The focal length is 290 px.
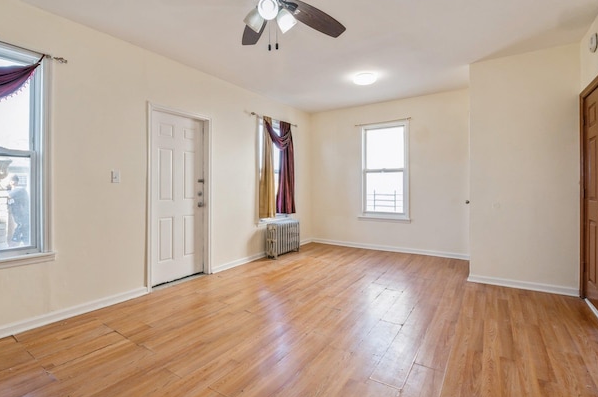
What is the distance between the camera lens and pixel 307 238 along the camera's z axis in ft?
20.3

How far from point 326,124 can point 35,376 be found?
547 cm

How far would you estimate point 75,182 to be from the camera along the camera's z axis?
273 centimetres

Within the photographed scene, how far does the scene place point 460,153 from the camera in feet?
15.5

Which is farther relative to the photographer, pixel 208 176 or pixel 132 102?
pixel 208 176

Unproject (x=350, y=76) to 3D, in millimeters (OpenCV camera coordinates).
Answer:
(716, -1694, 4082)

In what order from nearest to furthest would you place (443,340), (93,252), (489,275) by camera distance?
(443,340) → (93,252) → (489,275)

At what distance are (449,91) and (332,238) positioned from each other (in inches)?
133

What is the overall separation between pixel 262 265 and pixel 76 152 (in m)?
2.71

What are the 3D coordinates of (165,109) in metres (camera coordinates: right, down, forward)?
(-1.57, -1.05, 3.46)

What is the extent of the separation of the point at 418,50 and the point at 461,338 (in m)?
2.92

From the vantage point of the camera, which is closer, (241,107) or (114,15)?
(114,15)

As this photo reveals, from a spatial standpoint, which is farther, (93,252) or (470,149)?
(470,149)

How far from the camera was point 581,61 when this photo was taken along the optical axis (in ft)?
10.3

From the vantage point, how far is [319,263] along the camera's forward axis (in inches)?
180

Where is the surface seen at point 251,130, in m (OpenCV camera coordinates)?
(-0.76, -1.09, 4.72)

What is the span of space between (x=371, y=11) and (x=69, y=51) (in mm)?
2748

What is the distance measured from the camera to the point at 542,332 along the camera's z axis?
94.2 inches

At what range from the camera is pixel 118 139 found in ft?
9.97

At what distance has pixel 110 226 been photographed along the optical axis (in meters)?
2.99

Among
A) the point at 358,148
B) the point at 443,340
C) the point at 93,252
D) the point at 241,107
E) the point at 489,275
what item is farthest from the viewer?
the point at 358,148

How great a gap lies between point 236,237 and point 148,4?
301 centimetres

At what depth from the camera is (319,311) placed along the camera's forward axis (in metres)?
2.82
